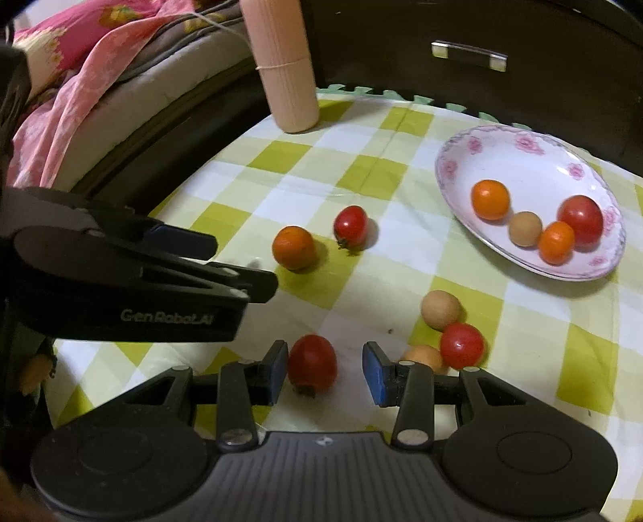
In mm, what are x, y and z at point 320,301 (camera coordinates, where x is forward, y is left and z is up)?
(212, 2, -16)

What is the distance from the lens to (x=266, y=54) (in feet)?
0.799

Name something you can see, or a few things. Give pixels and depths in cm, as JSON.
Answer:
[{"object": "red plum tomato", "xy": [312, 364], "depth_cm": 13.9}, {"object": "tan longan", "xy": [440, 310], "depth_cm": 17.3}, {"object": "red cherry tomato", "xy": [462, 345], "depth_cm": 15.7}]

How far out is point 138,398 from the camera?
0.068m

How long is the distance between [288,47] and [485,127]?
0.707 ft

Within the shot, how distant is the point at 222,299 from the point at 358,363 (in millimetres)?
110

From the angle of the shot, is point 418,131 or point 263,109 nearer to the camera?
point 418,131

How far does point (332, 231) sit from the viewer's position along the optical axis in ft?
0.800

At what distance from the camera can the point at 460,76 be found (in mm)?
286

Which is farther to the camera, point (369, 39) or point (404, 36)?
point (369, 39)

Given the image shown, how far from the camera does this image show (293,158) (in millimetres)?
307

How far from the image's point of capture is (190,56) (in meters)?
0.264

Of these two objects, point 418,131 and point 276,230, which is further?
point 418,131

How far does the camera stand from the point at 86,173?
9.16 inches

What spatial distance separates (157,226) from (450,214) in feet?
0.725

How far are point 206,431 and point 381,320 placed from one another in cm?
13.8

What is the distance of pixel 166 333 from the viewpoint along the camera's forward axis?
88 millimetres

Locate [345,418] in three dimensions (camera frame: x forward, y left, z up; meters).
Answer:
(0.167, -0.013, -0.084)
